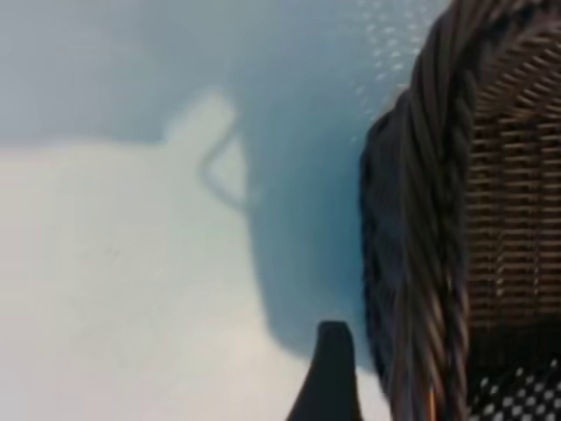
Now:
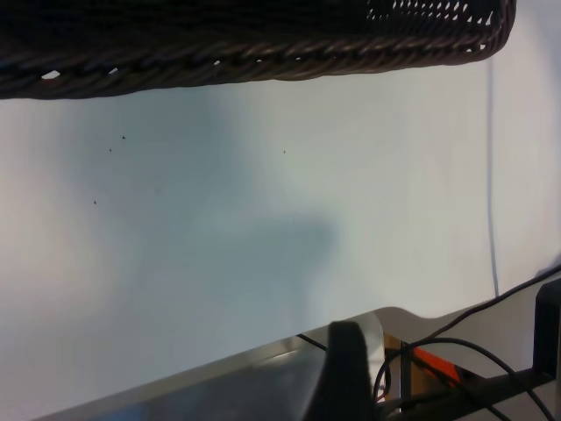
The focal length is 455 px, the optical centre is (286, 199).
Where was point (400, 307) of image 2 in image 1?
out of view
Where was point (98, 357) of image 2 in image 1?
out of view
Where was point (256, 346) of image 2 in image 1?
out of view
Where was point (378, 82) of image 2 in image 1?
out of view
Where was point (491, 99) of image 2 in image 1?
out of view
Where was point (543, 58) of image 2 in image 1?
out of view
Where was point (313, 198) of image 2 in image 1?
out of view
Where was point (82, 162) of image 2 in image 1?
out of view
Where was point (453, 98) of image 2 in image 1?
out of view
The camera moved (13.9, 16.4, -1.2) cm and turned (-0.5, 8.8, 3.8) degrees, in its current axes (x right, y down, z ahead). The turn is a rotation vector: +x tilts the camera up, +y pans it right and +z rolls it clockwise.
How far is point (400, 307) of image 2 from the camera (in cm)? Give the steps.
Match in image 1: out of view, so can't triangulate
Estimated depth: about 42.5 cm
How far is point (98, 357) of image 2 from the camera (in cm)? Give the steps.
Match in image 1: out of view, so can't triangulate
Estimated depth: about 29.8 cm
